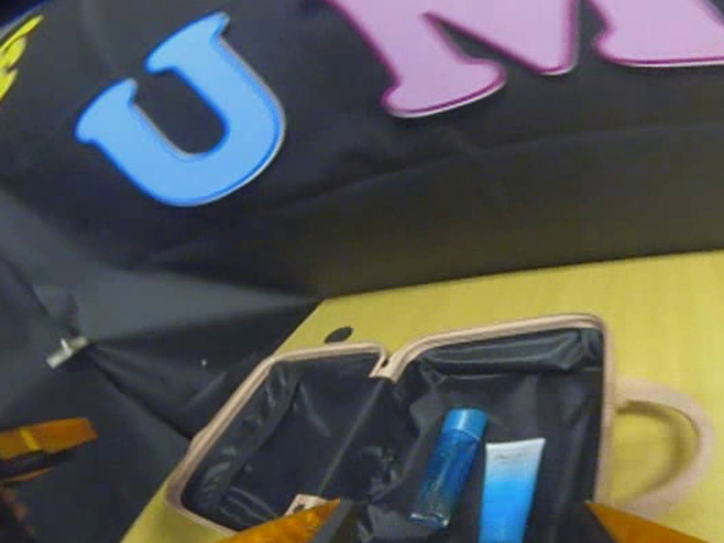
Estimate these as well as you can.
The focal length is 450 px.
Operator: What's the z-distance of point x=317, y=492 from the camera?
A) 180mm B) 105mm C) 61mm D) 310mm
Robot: D) 310mm
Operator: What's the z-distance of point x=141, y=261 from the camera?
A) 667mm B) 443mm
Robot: A) 667mm
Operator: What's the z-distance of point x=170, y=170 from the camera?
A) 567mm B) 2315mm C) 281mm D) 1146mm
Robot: A) 567mm
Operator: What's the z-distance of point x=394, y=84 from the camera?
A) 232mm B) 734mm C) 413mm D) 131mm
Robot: C) 413mm
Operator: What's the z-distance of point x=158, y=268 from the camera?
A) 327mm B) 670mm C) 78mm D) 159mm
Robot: B) 670mm
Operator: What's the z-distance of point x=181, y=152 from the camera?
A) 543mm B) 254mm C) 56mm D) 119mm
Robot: A) 543mm
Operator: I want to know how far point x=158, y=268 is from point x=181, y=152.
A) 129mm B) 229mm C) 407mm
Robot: B) 229mm
